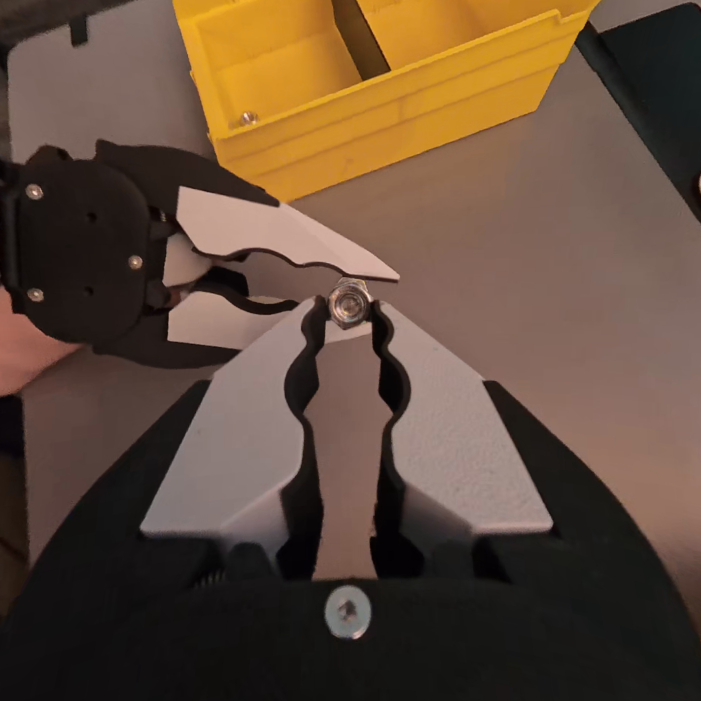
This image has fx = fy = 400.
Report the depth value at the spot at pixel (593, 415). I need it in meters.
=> 0.285 m.
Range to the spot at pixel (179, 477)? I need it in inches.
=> 2.9 in.
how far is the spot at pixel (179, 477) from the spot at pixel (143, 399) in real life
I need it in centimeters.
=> 29.5 cm.
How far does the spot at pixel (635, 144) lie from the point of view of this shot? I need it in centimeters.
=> 33.2 cm.
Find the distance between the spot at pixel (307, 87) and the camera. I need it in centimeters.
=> 38.8 cm.
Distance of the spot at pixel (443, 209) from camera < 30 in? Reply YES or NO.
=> YES.
